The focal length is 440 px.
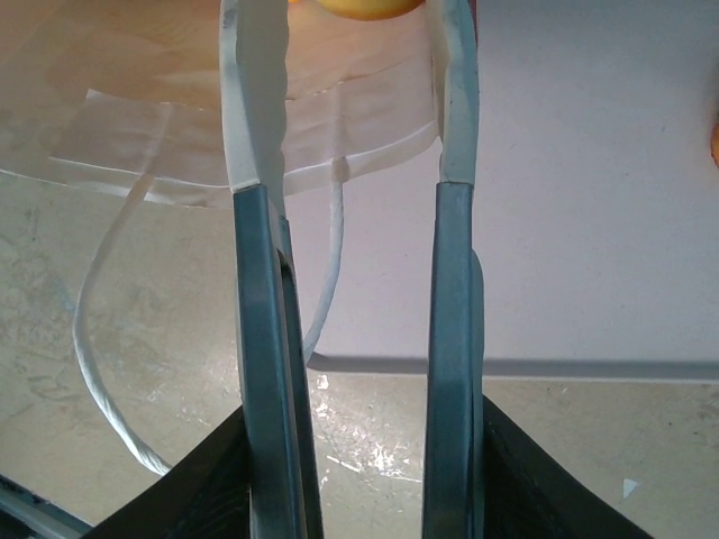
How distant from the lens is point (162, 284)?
337 millimetres

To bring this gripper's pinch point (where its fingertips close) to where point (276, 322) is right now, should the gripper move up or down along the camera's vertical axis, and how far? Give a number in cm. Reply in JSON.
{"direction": "up", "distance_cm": 2.2}

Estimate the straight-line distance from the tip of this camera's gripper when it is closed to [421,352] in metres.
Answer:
0.211

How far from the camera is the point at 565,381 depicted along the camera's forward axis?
28.7 cm

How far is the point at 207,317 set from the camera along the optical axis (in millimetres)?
333

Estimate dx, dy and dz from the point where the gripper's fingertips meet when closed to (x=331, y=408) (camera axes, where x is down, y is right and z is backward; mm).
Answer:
(71, -22, -226)

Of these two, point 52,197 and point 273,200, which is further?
point 52,197

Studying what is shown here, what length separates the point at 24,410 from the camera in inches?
14.91

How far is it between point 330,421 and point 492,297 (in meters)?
0.148

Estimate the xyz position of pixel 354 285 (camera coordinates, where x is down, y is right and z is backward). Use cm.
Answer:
(1.3, -0.4, -30.5)

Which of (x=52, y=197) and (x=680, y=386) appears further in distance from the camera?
(x=52, y=197)

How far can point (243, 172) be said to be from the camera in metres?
0.087

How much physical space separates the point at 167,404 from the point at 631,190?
14.35 inches

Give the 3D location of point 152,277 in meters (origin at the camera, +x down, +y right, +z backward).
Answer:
(0.008, -0.160, -0.339)

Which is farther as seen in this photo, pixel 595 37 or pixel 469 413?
pixel 595 37

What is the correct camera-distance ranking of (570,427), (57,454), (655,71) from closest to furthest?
1. (655,71)
2. (570,427)
3. (57,454)

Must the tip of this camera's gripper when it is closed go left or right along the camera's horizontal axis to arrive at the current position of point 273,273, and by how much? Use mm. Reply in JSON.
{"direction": "left", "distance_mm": 18}

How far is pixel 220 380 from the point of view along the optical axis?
337mm

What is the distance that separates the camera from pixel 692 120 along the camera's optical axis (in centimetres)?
25.4

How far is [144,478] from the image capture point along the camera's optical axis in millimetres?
362

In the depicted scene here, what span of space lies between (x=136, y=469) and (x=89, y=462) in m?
0.046

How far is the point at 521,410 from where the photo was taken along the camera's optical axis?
295 millimetres

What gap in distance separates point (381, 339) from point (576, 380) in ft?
0.426

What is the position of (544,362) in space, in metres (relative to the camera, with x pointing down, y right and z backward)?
(0.062, 0.121, -0.286)

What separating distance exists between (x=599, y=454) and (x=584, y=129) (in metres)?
0.210

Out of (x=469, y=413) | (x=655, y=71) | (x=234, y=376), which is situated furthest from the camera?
(x=234, y=376)
